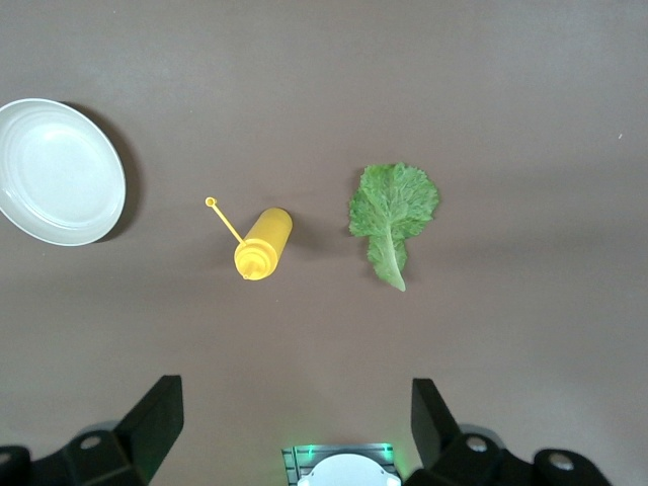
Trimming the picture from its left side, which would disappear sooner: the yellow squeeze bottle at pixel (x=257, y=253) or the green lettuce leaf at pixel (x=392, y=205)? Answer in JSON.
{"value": "the yellow squeeze bottle"}
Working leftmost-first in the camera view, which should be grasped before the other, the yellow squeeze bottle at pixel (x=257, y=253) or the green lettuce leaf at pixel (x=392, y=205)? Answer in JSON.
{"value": "the yellow squeeze bottle"}
